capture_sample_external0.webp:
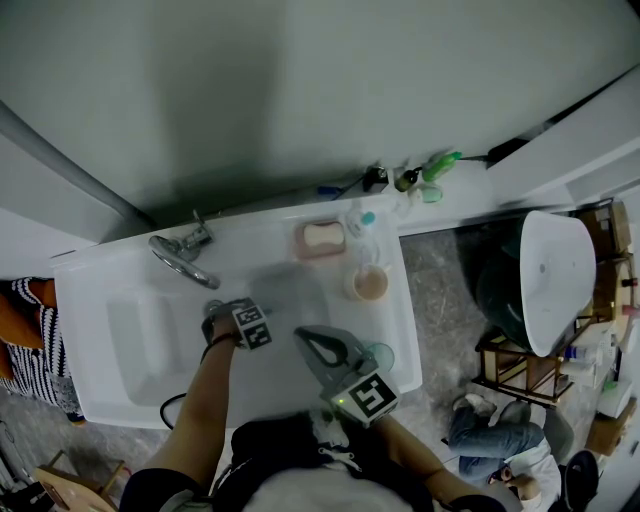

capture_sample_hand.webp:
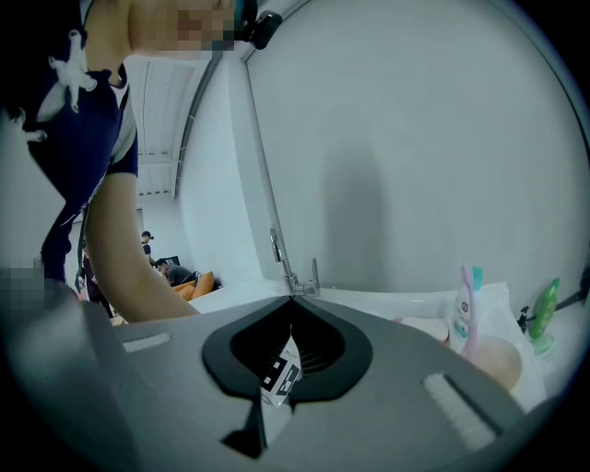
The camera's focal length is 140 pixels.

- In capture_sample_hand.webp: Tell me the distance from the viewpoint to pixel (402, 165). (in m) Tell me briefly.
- About 0.342 m.
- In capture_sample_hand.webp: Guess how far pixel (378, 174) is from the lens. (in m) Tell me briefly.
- Roughly 0.396 m.
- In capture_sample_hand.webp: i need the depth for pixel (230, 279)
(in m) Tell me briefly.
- Approximately 1.023 m.
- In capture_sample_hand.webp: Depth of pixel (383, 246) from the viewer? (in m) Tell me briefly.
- Depth: 0.429 m.
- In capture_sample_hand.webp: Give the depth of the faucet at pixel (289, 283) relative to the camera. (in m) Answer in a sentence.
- The depth is 0.386 m.
